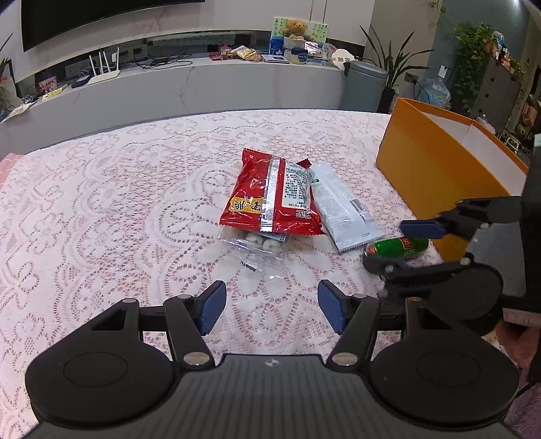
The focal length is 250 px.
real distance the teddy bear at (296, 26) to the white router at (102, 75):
120.6 centimeters.
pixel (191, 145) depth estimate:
34.3 centimeters.
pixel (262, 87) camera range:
131.2 centimeters.
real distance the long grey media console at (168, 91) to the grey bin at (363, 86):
111.1 centimeters.
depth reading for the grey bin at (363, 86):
125.0 centimeters.
